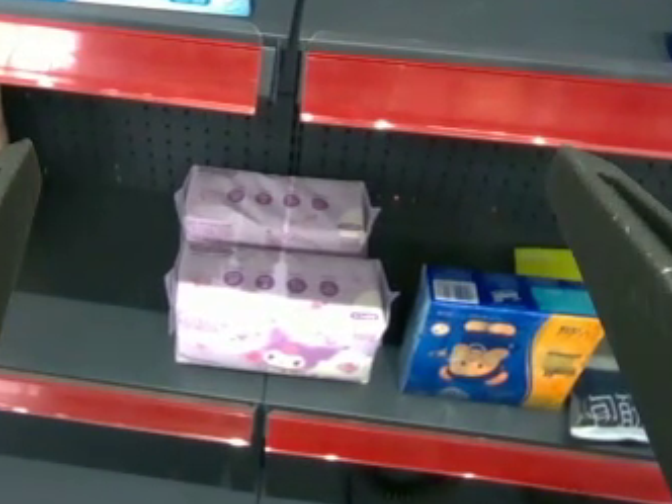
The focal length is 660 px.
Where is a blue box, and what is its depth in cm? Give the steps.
Pixel: (507, 332)
Endpoints: (409, 327), (594, 349)
Span in the image = √((594 - 409)² + (349 - 327)²) = 186 px
True span ≈ 16.6 cm
Depth = focal length × true span / span in the image = 660 × 16.6 / 186 = 58.9 cm
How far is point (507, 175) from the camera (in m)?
0.755
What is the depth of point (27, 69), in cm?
38.7
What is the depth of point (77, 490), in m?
0.963
